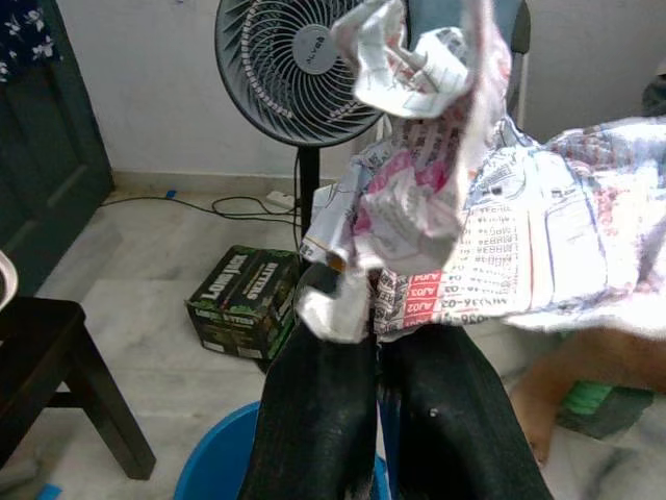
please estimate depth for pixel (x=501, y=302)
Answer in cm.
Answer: approx. 6.4 centimetres
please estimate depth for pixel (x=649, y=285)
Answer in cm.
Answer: approx. 6.6 centimetres
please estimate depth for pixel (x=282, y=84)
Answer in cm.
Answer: approx. 57.5 centimetres
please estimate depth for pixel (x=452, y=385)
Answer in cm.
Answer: approx. 6.1 centimetres
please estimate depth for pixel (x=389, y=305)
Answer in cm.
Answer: approx. 6.4 centimetres
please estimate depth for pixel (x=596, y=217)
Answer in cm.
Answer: approx. 6.6 centimetres
